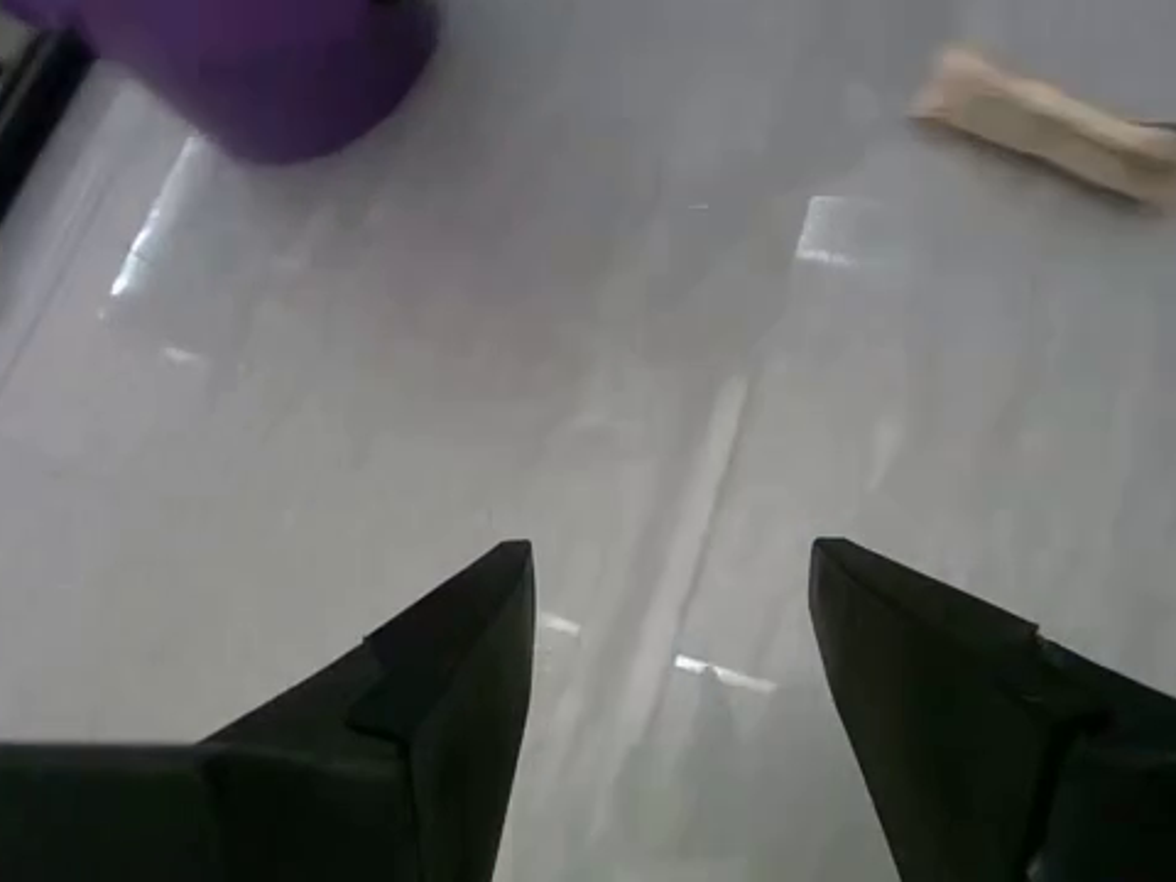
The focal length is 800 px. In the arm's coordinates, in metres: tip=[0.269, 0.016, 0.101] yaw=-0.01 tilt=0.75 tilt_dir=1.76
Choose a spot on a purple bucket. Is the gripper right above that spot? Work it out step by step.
Purple bucket: at (282, 72)
Spot straight below the gripper: (713, 673)
Offset right in the image ≈ -0.128 m
Offset up in the image ≈ 0.189 m
Image right, in the arm's axes = (cos(yaw), sin(yaw)) = (cos(-0.01), sin(-0.01)) = (1.000, -0.010)
Image up, in the arm's axes = (-sin(yaw), cos(yaw)) = (0.010, 1.000)
Move = offset right × image right + offset up × image up = -0.128 × (1.000, -0.010) + 0.189 × (0.010, 1.000) = (-0.126, 0.190) m
New position = tip + move = (0.269, 0.016) + (-0.126, 0.190) = (0.143, 0.206) m
Distance to move = √((-0.126)² + 0.190²) = 0.228 m
Lined up (within 0.02 m)? 0.228 ≥ 0.02, so no
